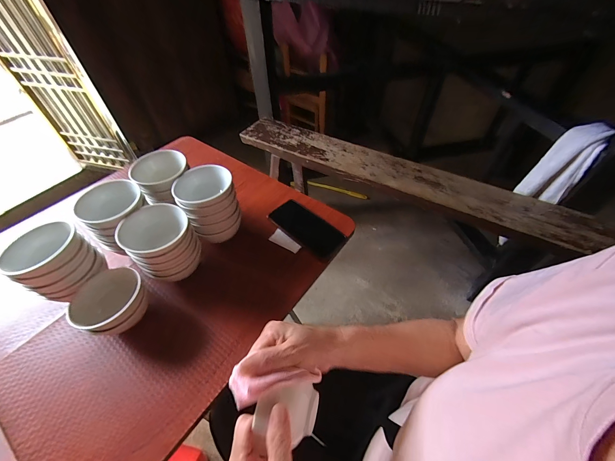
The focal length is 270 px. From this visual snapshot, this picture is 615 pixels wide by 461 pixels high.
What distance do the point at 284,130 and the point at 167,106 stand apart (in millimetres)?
1143

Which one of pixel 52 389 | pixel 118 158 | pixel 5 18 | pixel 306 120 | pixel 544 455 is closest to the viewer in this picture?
pixel 544 455

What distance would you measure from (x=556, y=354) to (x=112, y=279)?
545mm

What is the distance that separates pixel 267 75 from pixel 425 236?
896mm

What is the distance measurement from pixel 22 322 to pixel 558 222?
1044 mm

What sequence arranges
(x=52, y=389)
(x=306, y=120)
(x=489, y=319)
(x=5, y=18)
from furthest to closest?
(x=306, y=120) > (x=5, y=18) > (x=52, y=389) > (x=489, y=319)

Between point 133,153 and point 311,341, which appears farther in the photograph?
point 133,153

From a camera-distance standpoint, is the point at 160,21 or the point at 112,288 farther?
the point at 160,21

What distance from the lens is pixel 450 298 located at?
3.410 ft

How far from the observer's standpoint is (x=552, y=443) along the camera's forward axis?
0.533 feet

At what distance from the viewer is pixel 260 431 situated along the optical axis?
10.32 inches

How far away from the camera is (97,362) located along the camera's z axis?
401 millimetres

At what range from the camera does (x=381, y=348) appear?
343mm

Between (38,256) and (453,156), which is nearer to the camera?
(38,256)

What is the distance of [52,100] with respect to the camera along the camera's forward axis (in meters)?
1.122

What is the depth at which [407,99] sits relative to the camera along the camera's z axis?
1.290m

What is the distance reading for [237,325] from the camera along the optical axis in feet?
1.412

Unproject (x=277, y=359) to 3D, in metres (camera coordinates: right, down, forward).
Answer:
(-0.031, 0.134, 0.281)

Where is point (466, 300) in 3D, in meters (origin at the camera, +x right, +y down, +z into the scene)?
(0.600, 0.263, 1.020)

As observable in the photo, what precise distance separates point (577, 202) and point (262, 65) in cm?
88.0

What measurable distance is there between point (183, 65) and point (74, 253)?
1.484 meters

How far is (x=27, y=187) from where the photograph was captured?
1.355m

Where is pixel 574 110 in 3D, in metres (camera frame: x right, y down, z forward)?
(1.107, -0.501, 1.117)
